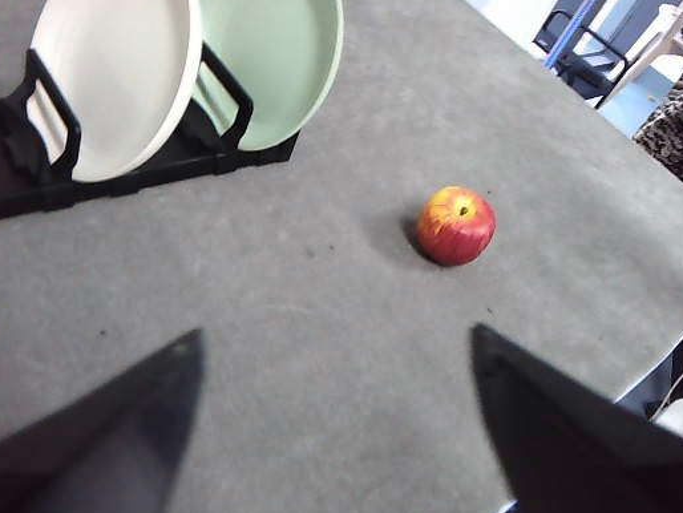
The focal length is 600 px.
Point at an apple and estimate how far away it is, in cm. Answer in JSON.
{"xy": [456, 223], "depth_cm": 56.0}
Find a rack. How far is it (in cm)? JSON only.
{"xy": [7, 180], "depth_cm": 49.2}
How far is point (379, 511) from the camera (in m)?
0.41
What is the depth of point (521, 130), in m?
0.85
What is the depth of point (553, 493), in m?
0.10
